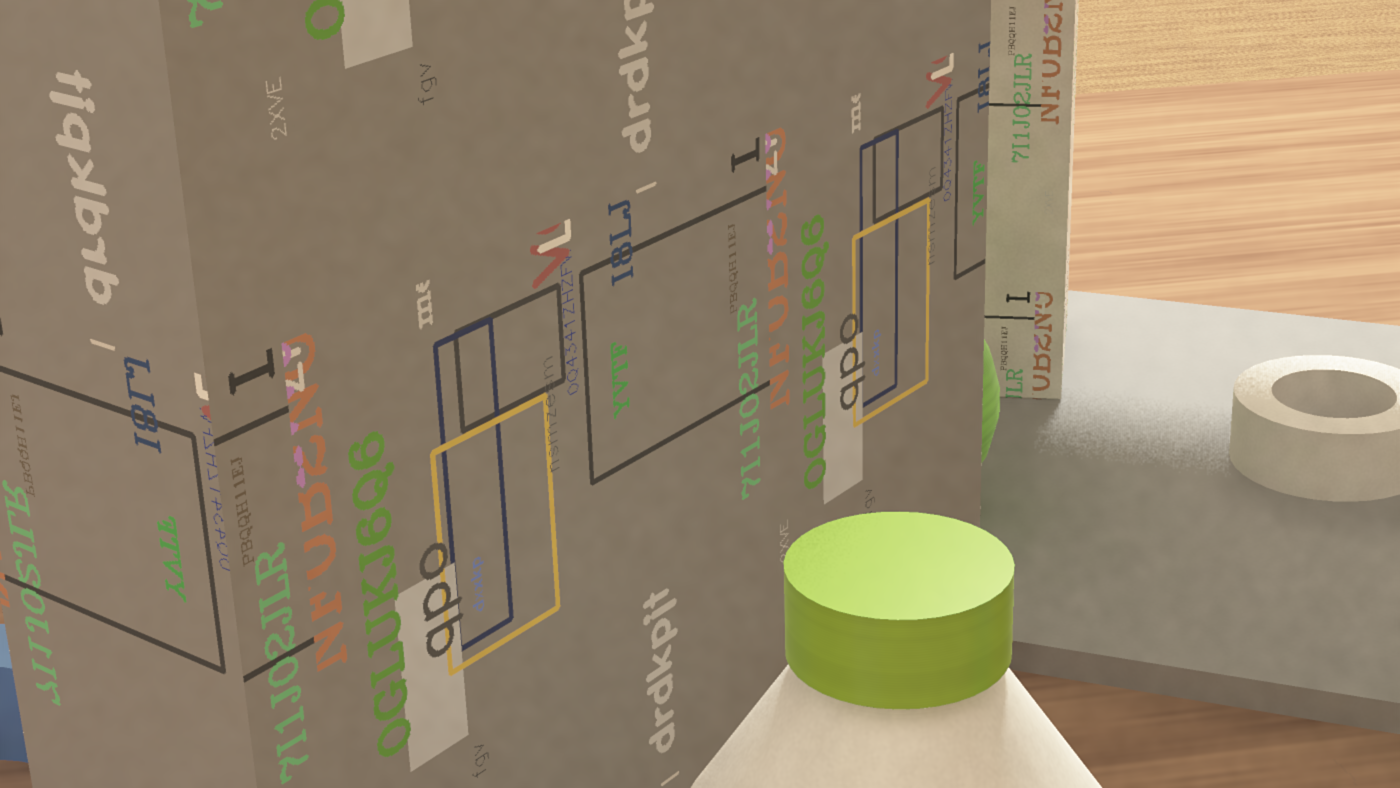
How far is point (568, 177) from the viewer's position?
0.357m

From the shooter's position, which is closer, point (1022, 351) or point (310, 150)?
point (310, 150)

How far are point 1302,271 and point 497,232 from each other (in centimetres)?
47.8

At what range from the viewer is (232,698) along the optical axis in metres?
0.328

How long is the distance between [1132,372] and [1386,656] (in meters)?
0.167

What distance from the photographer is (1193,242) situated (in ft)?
2.607

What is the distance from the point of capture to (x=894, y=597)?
0.295m

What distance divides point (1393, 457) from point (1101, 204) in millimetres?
258

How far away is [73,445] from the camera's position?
33.2 centimetres

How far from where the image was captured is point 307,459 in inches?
12.81

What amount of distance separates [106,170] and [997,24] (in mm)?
356

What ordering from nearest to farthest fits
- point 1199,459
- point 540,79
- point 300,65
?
point 300,65 < point 540,79 < point 1199,459

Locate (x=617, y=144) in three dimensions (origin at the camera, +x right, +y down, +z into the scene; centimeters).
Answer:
(-1.3, -3.9, 36.5)

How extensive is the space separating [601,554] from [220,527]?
0.282ft

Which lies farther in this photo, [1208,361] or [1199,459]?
[1208,361]

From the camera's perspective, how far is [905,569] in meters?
0.302

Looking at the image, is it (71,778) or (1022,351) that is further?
(1022,351)

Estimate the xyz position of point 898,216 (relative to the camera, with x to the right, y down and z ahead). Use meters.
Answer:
(0.037, -0.033, 0.438)

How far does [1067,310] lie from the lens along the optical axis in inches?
28.36

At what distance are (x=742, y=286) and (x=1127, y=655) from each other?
6.82 inches

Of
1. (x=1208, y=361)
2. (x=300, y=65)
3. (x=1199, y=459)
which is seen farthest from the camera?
(x=1208, y=361)

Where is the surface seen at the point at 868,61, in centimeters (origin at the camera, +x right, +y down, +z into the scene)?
(3.0, -6.0, 41.7)

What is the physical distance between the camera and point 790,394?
0.422 m
